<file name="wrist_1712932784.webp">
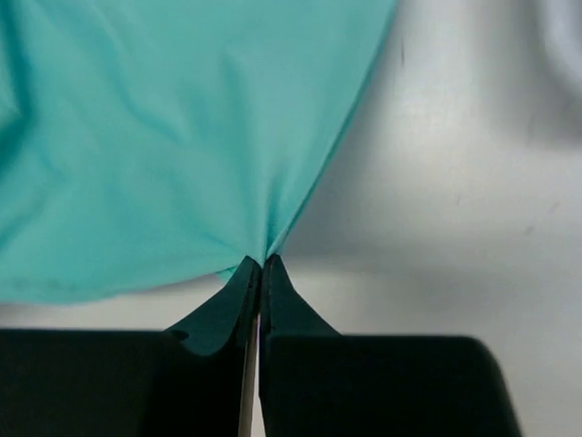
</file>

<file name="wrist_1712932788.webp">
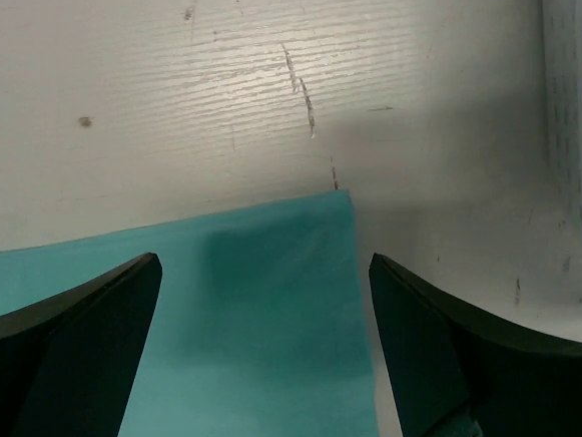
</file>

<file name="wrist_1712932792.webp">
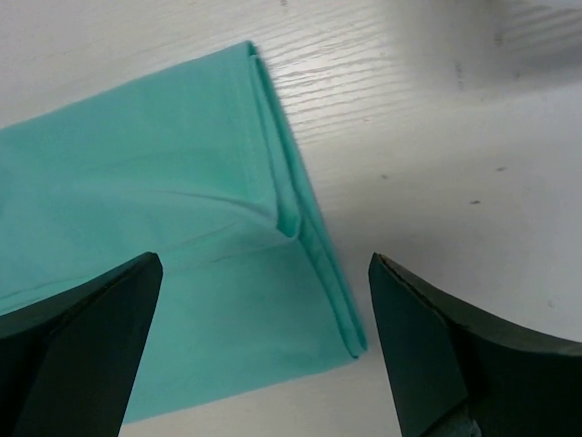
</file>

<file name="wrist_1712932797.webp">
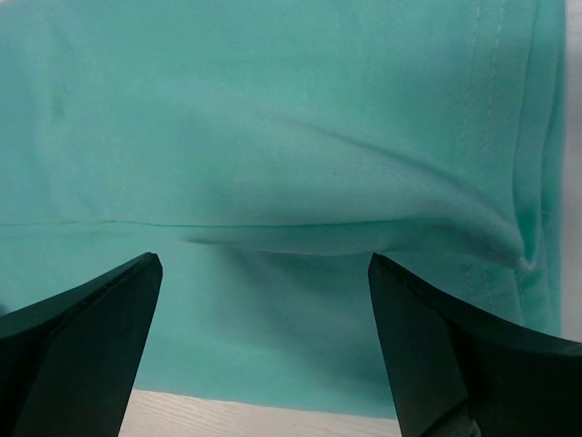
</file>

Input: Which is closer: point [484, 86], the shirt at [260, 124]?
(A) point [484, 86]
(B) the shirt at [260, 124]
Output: (A) point [484, 86]
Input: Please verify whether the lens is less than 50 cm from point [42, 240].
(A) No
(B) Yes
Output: (B) Yes
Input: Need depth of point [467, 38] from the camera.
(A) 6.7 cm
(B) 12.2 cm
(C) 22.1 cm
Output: (B) 12.2 cm
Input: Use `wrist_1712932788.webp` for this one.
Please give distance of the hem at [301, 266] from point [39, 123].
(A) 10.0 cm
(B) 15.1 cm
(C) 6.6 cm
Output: (B) 15.1 cm
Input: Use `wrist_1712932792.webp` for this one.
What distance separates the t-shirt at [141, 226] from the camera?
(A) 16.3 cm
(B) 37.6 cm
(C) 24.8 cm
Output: (C) 24.8 cm
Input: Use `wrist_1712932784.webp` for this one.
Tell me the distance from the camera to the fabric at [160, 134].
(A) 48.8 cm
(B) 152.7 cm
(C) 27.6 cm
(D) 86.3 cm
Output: (C) 27.6 cm
